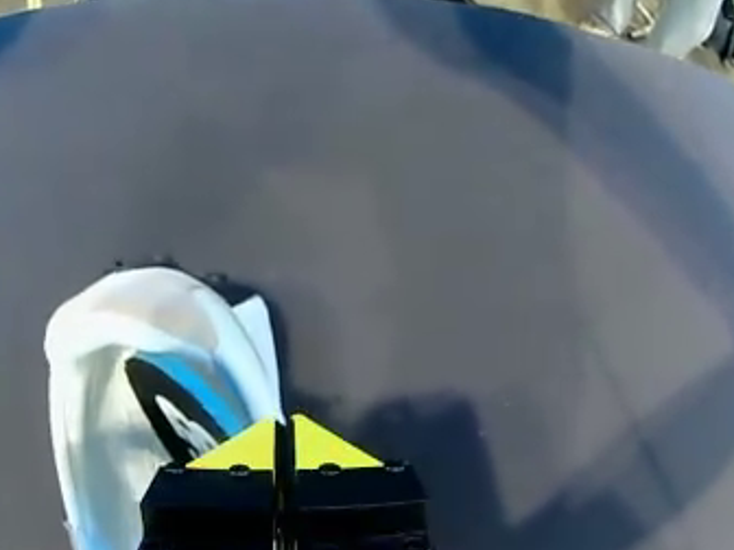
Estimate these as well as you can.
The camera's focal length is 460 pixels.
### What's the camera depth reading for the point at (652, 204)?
30.3 cm

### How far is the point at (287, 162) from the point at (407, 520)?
21.3 cm

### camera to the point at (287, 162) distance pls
25.3 cm

